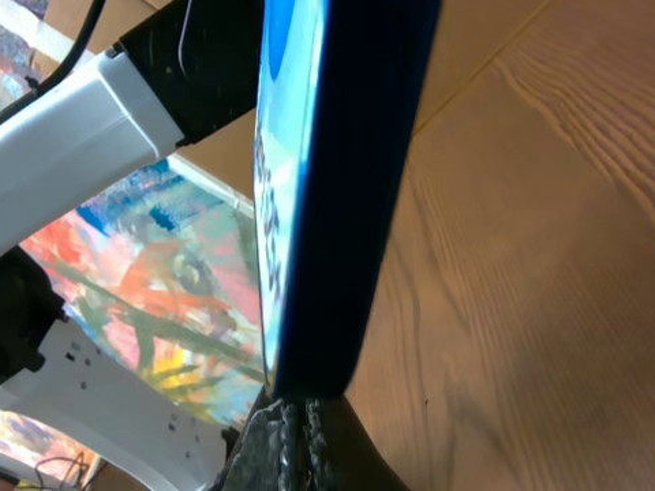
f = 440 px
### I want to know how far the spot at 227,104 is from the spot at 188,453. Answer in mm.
294 millimeters

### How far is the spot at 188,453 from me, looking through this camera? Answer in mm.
361 millimeters

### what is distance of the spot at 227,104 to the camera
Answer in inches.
8.2 inches

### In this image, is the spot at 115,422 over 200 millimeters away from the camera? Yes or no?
yes

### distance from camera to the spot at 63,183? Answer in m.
0.224 meters

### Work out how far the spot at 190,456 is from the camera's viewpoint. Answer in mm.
361 millimeters

